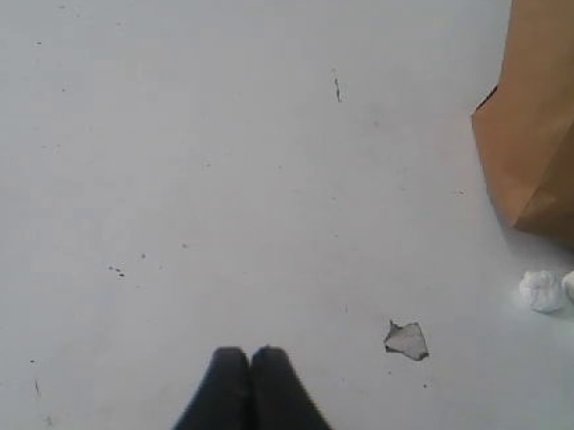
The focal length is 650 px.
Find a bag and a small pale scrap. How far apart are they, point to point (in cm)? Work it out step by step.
Bag: at (570, 128), depth: about 30.0 cm
Small pale scrap: at (406, 340), depth: about 31.0 cm
Offset in the image plane: about 12.2 cm
Depth offset = 31.0 - 30.0 = 1.0 cm
Total distance = sqrt(offset in the image plane^2 + depth offset^2) = sqrt(12.2^2 + 1.0^2) = 12.2 cm
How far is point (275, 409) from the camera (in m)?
0.092
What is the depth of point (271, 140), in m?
0.410
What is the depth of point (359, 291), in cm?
32.8
